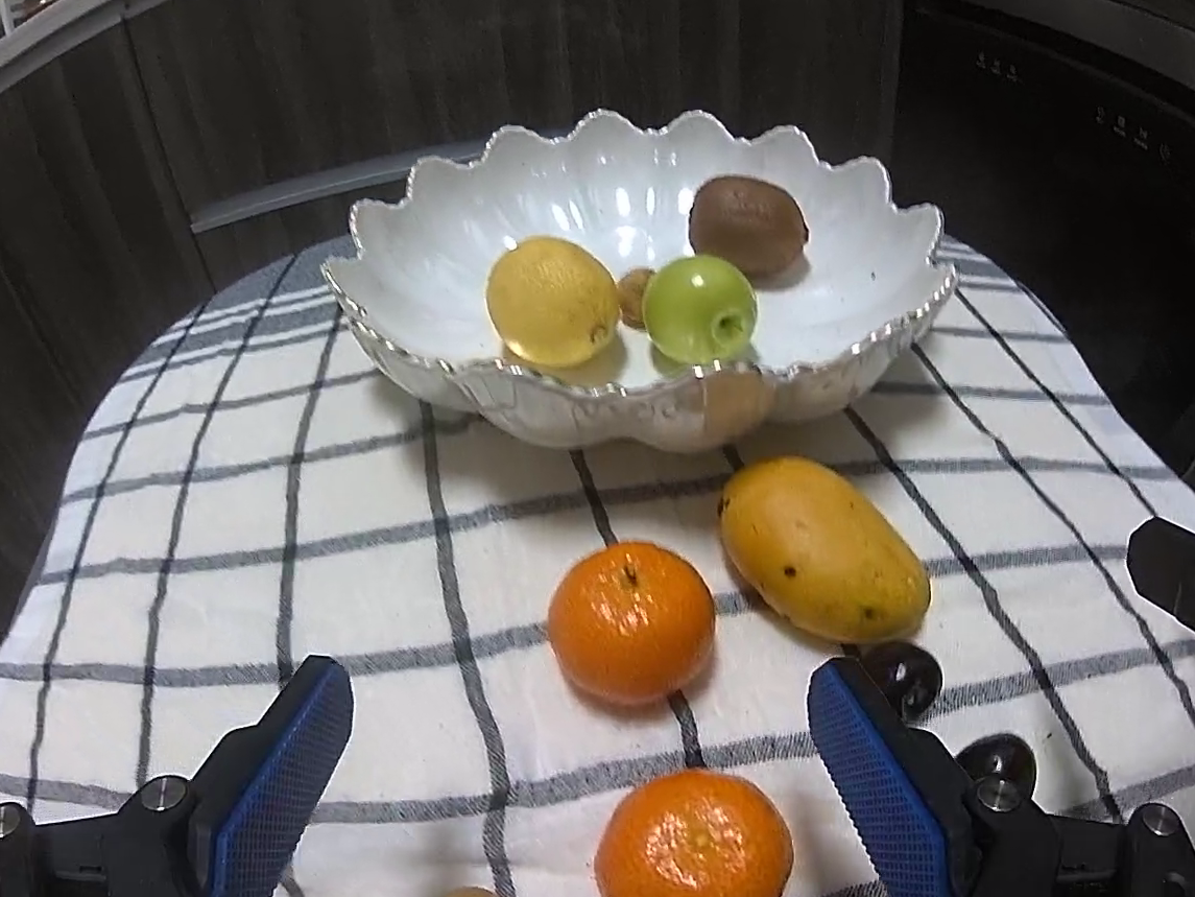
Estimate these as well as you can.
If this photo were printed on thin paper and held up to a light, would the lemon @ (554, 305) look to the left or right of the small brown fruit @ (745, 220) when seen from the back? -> right
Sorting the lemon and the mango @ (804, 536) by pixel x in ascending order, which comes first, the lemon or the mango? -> the lemon
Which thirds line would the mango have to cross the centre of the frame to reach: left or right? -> left
